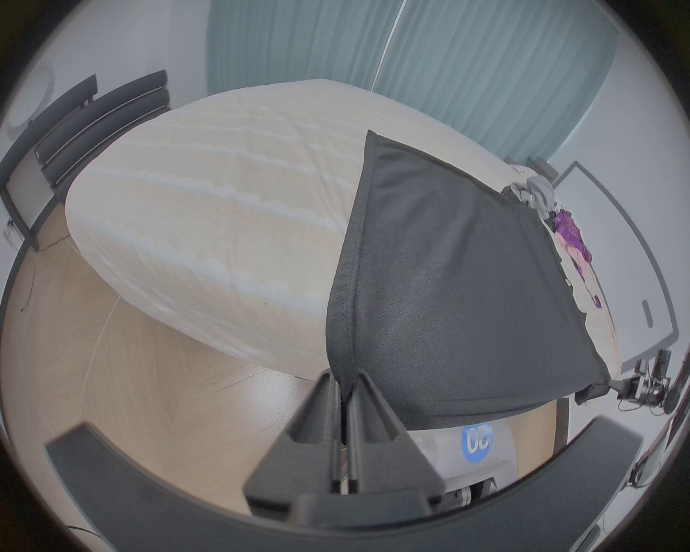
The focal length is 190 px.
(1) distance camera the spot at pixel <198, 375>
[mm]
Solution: 386 millimetres
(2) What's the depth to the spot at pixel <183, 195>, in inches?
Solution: 5.6 inches
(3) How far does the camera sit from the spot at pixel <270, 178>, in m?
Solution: 0.181 metres
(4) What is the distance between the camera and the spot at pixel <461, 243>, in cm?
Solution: 19.5 centimetres
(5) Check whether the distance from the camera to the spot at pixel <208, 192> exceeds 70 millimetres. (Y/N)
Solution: Y
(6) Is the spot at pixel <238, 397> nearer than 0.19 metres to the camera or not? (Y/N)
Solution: N
